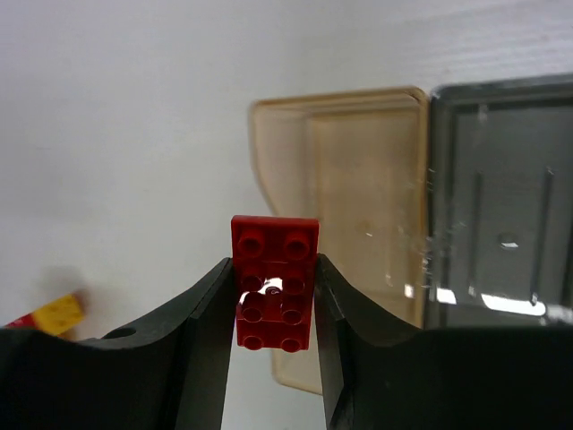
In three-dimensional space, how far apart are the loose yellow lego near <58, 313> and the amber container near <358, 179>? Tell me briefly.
Best guess: 0.321 meters.

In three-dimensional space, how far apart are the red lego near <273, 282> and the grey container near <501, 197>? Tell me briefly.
Best guess: 0.141 meters.

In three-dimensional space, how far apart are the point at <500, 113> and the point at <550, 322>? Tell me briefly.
Best guess: 0.122 meters.

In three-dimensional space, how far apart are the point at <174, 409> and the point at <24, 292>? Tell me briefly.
Best guess: 0.493 meters.

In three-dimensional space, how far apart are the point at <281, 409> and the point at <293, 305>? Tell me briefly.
Best guess: 0.217 meters.

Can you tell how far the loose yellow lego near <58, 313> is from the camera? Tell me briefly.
Somewhere near 0.347 meters.

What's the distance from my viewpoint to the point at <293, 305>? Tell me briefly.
Roughly 0.137 meters.

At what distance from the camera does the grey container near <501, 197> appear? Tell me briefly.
0.193 meters from the camera.

